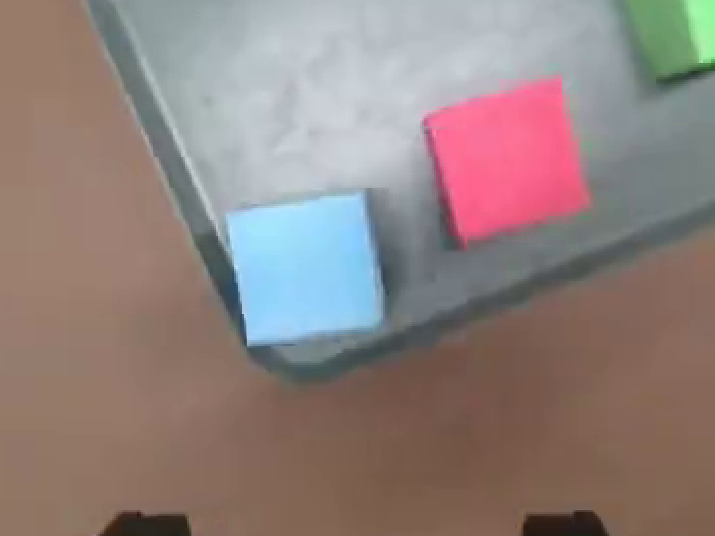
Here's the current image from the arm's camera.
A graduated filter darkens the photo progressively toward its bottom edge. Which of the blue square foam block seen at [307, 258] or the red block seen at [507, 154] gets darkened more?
the blue square foam block

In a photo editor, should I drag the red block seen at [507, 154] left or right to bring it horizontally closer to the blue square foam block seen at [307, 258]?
left

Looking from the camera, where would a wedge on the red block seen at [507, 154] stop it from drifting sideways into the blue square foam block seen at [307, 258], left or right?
left

